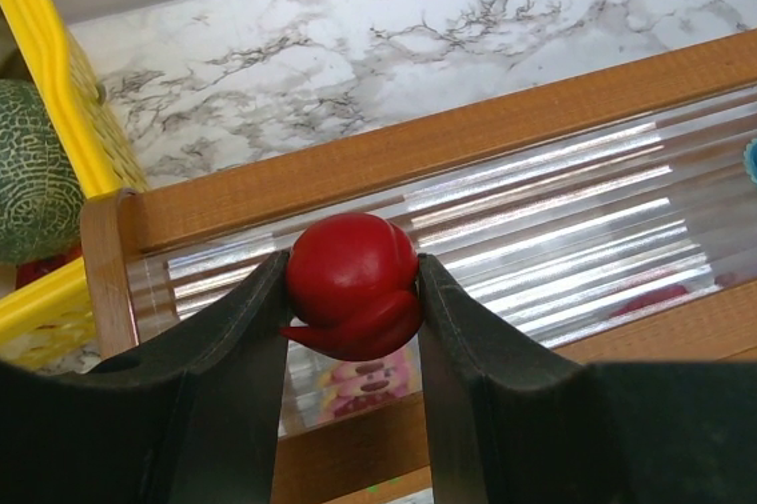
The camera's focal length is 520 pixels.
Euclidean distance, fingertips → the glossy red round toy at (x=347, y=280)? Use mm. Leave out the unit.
29

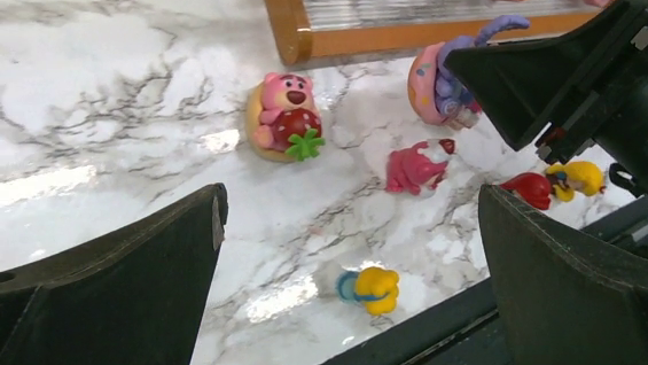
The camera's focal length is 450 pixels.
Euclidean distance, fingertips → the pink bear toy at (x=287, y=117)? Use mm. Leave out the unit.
155

